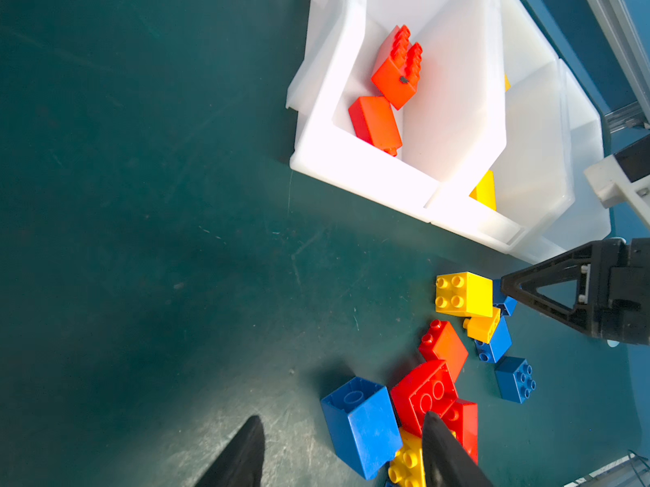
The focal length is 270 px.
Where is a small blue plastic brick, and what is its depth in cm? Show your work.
Position in the image: (356, 408)
Edges: (331, 437), (395, 418)
Span in the image = sqrt((395 - 331)**2 + (437 - 418)**2) = 67 px
Physical span ~ 4.1 cm
Distance from the camera = focal length * physical span / span in the image = 270 * 4.1 / 67 = 16.5 cm
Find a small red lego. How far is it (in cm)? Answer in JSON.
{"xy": [440, 343], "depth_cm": 22.3}
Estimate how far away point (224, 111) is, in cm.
16.0
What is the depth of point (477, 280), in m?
0.231
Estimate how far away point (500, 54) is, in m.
0.193
